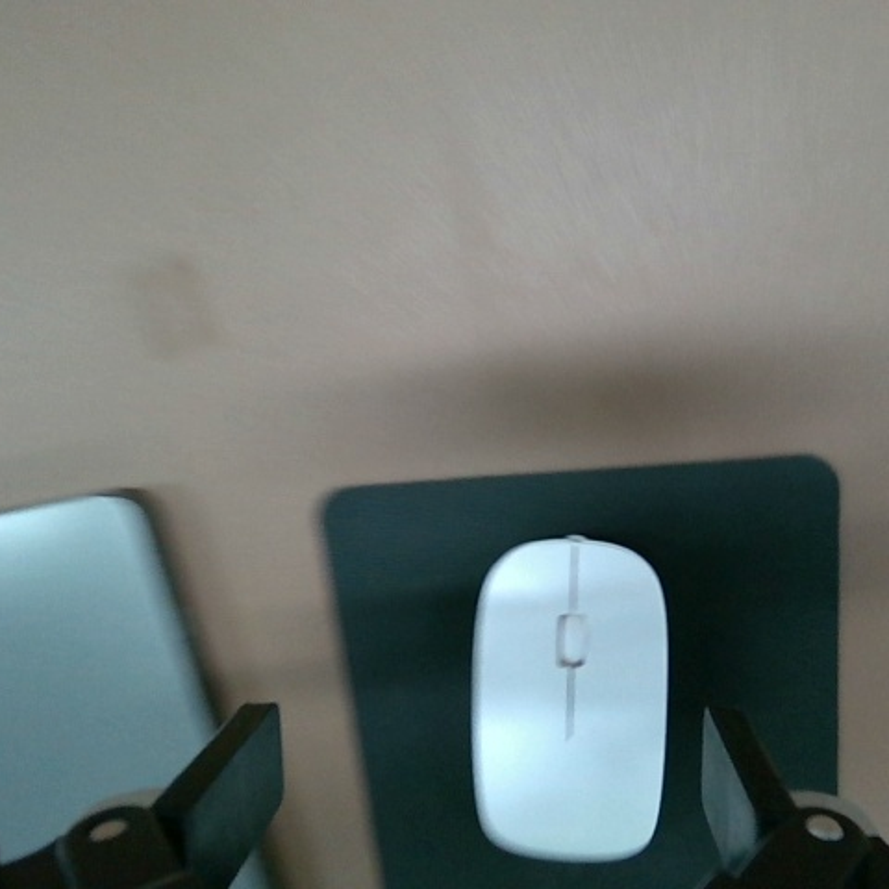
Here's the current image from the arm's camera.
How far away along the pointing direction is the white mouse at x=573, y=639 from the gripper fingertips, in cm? 5.1
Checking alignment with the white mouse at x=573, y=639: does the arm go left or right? right
